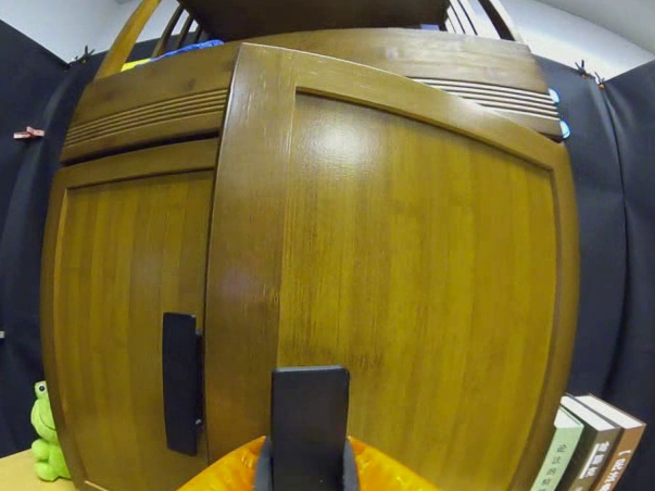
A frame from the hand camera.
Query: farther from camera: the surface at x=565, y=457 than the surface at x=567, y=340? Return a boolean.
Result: true
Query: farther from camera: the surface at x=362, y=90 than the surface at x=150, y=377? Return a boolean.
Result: false
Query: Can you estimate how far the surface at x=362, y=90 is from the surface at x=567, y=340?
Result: I get 0.257 m.
